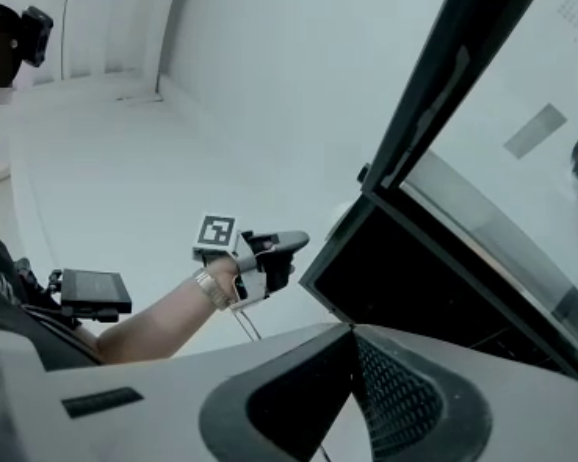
The camera depth at the surface at 447,221 is 249 mm.
Looking at the surface at 207,135 and the surface at 263,118, what sits nearer the lens is the surface at 263,118.
Of the surface at 491,113 and the surface at 174,24, the shallower in depth is the surface at 491,113.
The camera depth at the surface at 265,88 is 1083 mm.
Looking through the camera, the surface at 177,44 is about 1433 mm away.
